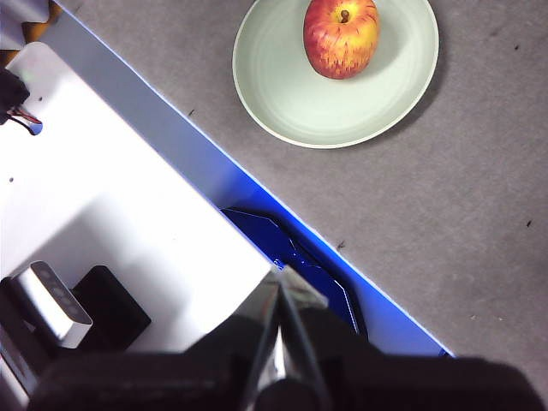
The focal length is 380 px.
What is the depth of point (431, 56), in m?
0.36
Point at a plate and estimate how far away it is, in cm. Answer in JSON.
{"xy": [306, 109], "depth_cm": 39.9}
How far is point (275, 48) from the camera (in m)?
0.42
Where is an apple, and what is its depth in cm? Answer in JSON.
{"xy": [341, 27], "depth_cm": 33.2}
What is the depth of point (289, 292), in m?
0.11
